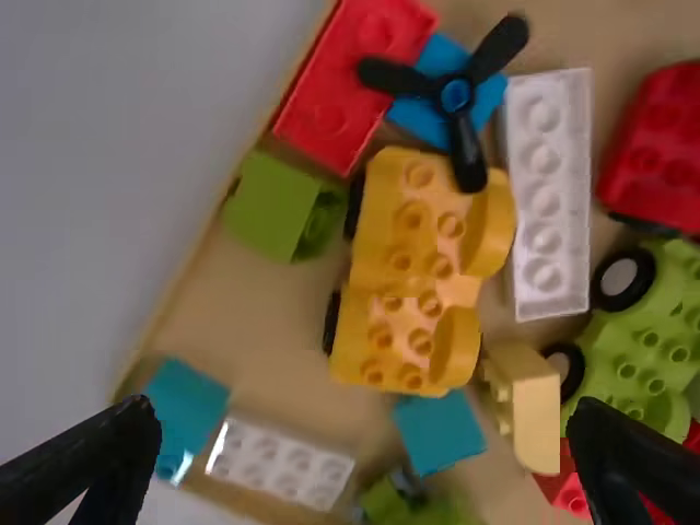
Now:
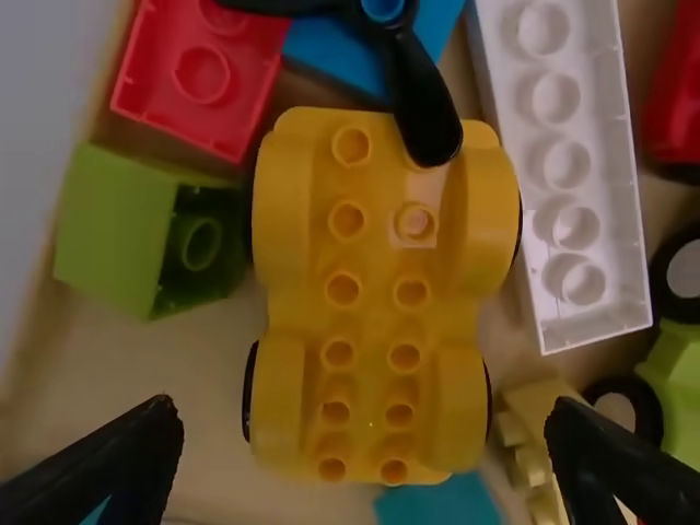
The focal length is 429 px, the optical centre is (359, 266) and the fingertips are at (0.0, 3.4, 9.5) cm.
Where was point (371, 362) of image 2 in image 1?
[411, 311]
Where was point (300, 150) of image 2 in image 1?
[393, 177]
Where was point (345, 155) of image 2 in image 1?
[417, 180]
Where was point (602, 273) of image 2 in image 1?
[560, 274]
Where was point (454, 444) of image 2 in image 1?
[454, 370]
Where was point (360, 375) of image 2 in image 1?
[403, 319]
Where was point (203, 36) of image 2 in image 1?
[336, 98]
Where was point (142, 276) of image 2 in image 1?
[287, 237]
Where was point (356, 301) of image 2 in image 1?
[407, 271]
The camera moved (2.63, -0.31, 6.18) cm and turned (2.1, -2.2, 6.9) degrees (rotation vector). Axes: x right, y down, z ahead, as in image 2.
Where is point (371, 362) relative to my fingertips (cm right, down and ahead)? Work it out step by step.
Same point in image 1: (411, 311)
Lens distortion: small
With the camera's turn undone = (411, 311) rotated by (-2.1, 2.2, -6.9) degrees = (434, 320)
Parallax in x = 434 - 371 = 63 px
Pixels from centre = 434 - 359 = 75 px
Depth = (focal length × move right - pixels from centre × move ahead) / parallax = (429 × 2.63 - 75 × 6.18) / 63 = (1128.27 - 463.5) / 63 = 664.77 / 63 = 10.6 cm
Right of the camera = (x - centre x) × depth / focal length = (371 - 359) × 10.6 / 429 = 0.3 cm
Down from the camera = (y - centre y) × depth / focal length = (362 - 266) × 10.6 / 429 = 2.4 cm
Offset = (right, down, depth) - fingertips = (0.3, 2.4, 10.6) - (0.0, 3.4, 9.5) = (0.3, -1.0, 1.1) cm
Would closing now pinch that exact spot? maybe
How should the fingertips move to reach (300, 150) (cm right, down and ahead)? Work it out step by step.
Same point in image 1: (393, 177)
Lens distortion: small
With the camera's turn undone = (393, 177) rotated by (-2.1, 2.2, -6.9) degrees = (399, 189)
Parallax in x = 399 - 300 = 99 px
Pixels from centre = 399 - 359 = 40 px
Depth = (focal length × move right - pixels from centre × move ahead) / parallax = (429 × 2.63 - 40 × 6.18) / 99 = (1128.27 - 247.2) / 99 = 881.07 / 99 = 8.9 cm
Right of the camera = (x - centre x) × depth / focal length = (300 - 359) × 8.9 / 429 = -1.2 cm
Down from the camera = (y - centre y) × depth / focal length = (150 - 266) × 8.9 / 429 = -2.4 cm
Offset = (right, down, depth) - fingertips = (-1.2, -2.4, 8.9) - (0.0, 3.4, 9.5) = (-1.2, -5.8, -0.6) cm
Would closing now pinch that exact spot? no
